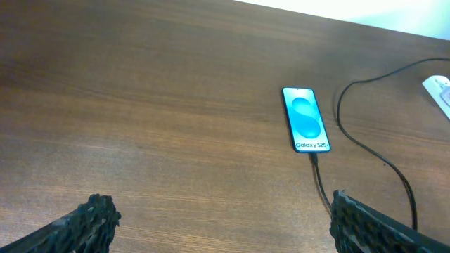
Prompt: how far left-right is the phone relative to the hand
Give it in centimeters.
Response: 16.8 cm right.

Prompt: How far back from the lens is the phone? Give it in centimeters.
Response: 46.3 cm.

